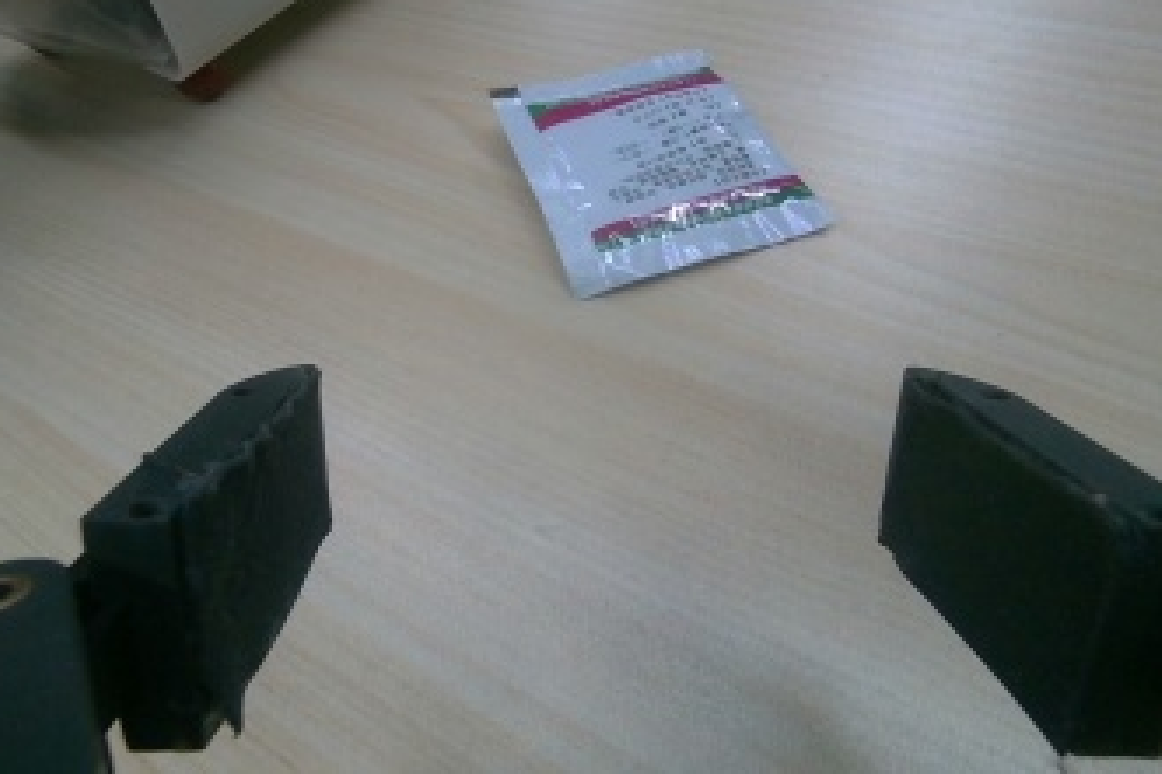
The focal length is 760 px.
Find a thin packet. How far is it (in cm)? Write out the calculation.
Position in the image: (666, 187)
Endpoints: (536, 194), (762, 131)
Size in pixels = √((762 - 536)² + (194 - 131)²) = 235 px
True size ≈ 6.5 cm
Depth = focal length × true size / size in pixels = 760 × 6.5 / 235 = 21.0 cm
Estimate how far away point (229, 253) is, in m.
0.214
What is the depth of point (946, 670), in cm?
12.7
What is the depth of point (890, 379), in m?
0.165
